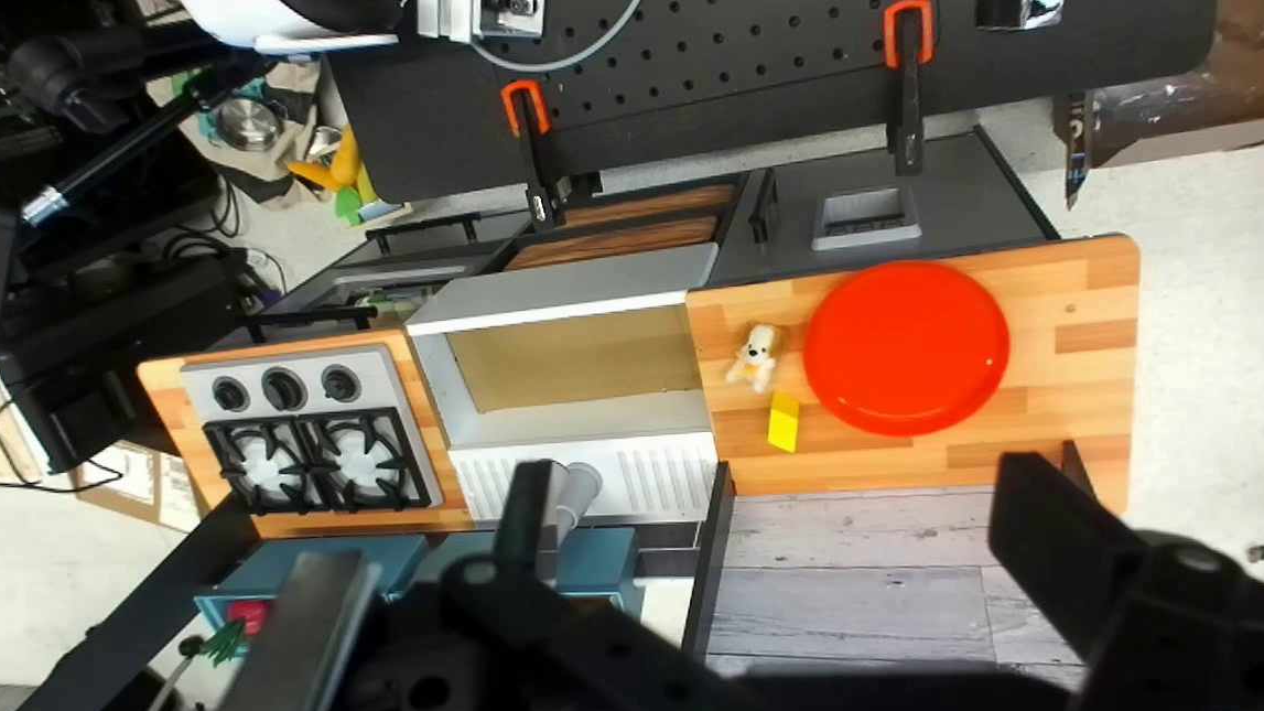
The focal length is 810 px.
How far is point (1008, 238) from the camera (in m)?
0.75
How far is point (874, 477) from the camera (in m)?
0.83
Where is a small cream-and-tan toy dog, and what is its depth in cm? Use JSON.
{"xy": [755, 362], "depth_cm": 79.1}
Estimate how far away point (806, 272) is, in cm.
78.3
